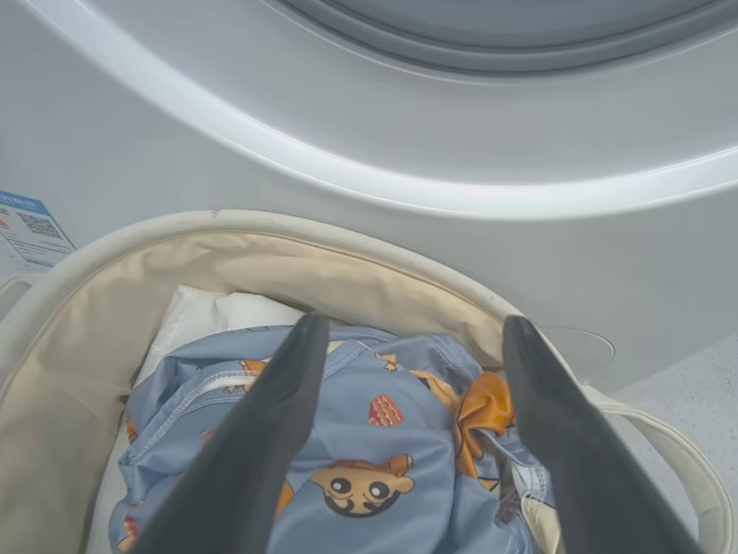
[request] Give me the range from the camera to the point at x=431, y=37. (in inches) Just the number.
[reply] 7.0
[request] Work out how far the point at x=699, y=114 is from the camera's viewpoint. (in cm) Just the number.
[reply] 17.8
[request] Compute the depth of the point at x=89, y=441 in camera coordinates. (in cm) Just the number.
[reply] 25.3
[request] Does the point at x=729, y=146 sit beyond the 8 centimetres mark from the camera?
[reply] Yep.
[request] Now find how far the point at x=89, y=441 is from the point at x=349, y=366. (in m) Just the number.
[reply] 0.148
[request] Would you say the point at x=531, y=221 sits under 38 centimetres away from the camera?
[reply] Yep.
